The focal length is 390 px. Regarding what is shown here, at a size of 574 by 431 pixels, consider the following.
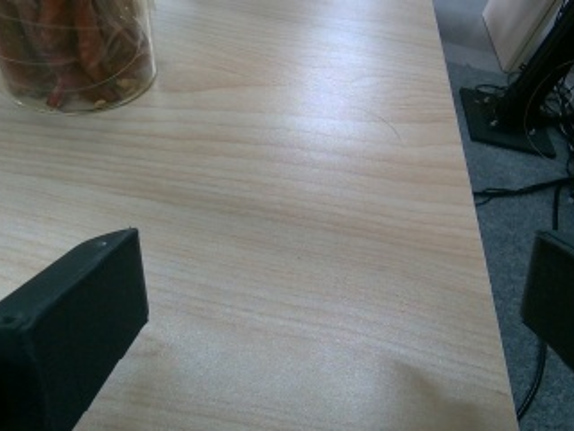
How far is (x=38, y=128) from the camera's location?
0.495 feet

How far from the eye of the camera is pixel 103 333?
7.0cm

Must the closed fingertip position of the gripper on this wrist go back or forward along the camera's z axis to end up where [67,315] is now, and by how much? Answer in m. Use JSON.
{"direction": "back", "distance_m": 0.051}

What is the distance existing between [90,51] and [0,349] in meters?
0.124

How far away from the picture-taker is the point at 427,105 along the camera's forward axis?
19.6 cm

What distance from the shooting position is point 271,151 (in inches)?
6.30

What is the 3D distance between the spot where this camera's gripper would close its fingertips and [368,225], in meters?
0.036

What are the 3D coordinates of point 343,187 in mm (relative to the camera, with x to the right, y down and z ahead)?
(22, -11, 153)

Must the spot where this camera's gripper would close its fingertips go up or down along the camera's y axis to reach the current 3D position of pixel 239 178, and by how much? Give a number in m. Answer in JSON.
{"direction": "up", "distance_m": 0.022}

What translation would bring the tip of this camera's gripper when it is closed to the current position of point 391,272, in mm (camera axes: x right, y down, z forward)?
(23, 11, 20)

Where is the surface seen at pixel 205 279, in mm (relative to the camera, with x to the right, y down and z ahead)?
(-25, 20, 121)

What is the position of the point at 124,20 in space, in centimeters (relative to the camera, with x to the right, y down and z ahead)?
(-6.0, -7.2, 14.6)

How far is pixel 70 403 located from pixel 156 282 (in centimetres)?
5.8

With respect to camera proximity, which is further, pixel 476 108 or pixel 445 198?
pixel 476 108

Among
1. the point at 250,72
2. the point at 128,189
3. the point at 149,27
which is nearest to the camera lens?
the point at 128,189

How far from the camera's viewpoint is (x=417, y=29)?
24.8 centimetres

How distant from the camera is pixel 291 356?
110 millimetres

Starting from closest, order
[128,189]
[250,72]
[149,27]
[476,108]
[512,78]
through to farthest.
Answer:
[128,189] < [149,27] < [250,72] < [476,108] < [512,78]

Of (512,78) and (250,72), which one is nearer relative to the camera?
(250,72)

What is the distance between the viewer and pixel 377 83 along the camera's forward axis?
0.664ft

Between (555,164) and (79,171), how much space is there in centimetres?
148.5

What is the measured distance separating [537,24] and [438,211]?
181.1 cm

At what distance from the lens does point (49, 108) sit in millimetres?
155

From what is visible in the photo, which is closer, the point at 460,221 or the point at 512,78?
the point at 460,221

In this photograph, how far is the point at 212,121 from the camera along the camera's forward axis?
0.167 m

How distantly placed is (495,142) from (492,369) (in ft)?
4.388

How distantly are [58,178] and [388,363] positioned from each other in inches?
4.93
